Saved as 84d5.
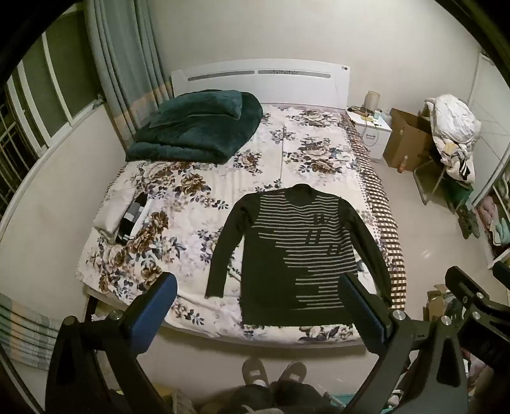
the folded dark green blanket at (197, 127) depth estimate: 105 centimetres
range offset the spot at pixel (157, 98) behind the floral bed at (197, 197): 49 centimetres
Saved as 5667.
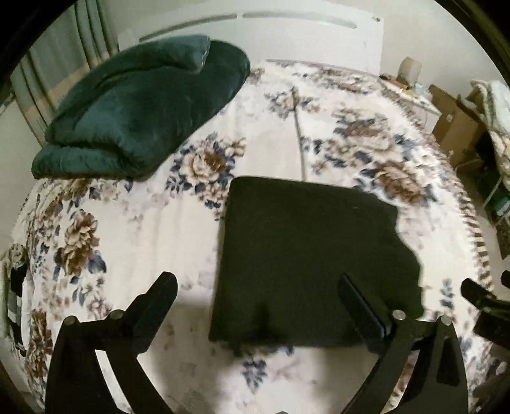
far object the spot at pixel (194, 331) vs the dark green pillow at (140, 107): the dark green pillow at (140, 107)
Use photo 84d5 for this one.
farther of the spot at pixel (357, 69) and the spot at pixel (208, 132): the spot at pixel (357, 69)
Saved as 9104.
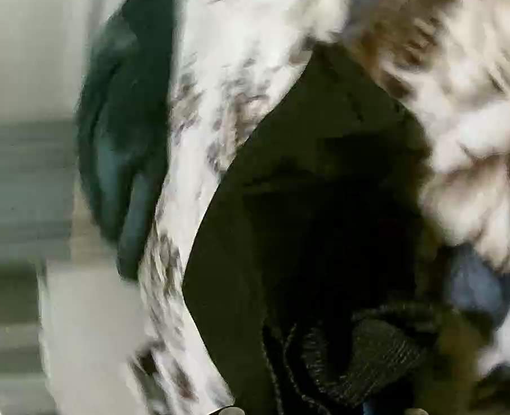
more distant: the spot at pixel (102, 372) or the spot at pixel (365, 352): the spot at pixel (102, 372)
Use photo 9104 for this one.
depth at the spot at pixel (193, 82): 60 centimetres
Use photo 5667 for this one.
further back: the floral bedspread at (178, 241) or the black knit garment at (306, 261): the floral bedspread
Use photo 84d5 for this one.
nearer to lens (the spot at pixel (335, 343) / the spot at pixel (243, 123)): the spot at pixel (335, 343)
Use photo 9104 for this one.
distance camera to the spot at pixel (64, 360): 139 centimetres
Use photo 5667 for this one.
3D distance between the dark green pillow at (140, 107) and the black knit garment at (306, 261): 45 centimetres
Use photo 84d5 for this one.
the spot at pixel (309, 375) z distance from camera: 75 centimetres
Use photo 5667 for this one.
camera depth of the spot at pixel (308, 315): 22 centimetres
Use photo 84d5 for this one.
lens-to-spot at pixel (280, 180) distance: 97 centimetres
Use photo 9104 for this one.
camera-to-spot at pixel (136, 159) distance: 79 centimetres
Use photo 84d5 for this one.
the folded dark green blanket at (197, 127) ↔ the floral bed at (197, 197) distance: 46 centimetres
